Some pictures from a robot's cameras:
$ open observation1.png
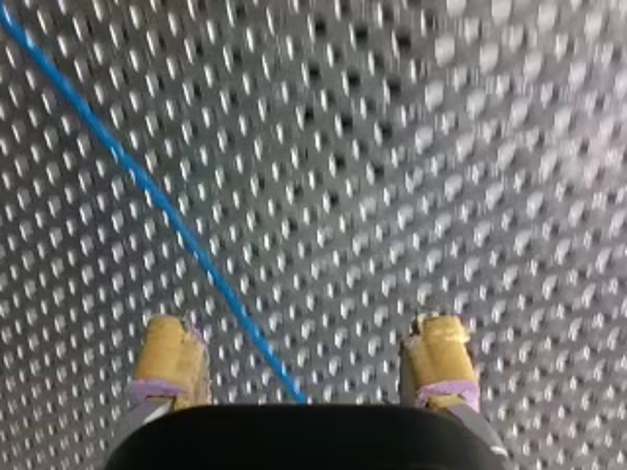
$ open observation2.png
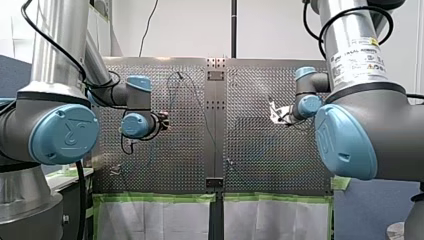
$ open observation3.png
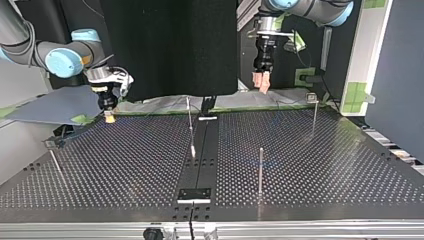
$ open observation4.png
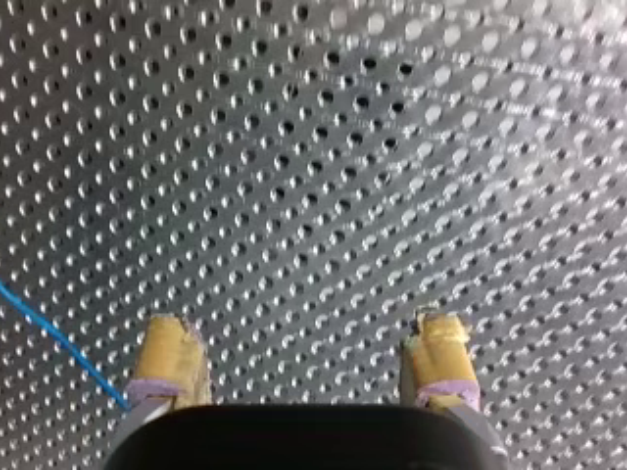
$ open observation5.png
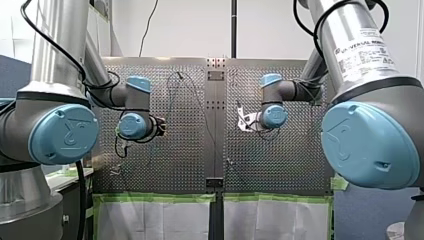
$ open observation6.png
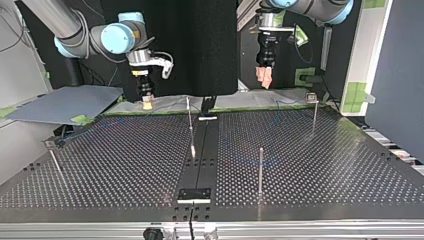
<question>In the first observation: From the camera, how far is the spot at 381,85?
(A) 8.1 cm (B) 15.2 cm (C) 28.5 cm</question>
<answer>(C) 28.5 cm</answer>
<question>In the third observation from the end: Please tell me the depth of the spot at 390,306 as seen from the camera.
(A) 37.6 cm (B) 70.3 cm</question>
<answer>(A) 37.6 cm</answer>
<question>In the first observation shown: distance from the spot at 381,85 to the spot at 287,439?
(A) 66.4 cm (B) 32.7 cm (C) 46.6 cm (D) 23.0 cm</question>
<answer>(D) 23.0 cm</answer>
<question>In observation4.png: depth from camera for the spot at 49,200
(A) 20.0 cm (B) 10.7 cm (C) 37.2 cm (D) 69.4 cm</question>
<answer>(C) 37.2 cm</answer>
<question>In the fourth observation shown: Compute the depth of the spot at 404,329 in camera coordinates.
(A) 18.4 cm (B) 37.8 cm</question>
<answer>(B) 37.8 cm</answer>
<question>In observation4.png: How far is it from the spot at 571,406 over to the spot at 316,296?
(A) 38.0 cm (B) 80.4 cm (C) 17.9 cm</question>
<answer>(C) 17.9 cm</answer>
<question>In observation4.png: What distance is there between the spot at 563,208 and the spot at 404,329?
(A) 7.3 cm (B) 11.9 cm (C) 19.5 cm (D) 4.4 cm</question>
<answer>(B) 11.9 cm</answer>
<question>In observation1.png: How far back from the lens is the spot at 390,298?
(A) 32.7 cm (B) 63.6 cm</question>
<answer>(A) 32.7 cm</answer>
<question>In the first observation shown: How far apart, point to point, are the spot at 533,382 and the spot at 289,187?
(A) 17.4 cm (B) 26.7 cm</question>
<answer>(A) 17.4 cm</answer>
